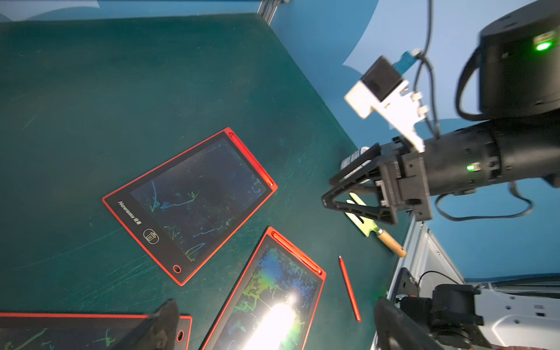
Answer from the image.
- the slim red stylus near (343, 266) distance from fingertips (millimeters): 339
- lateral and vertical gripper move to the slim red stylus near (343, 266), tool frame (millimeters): right 133; down 219
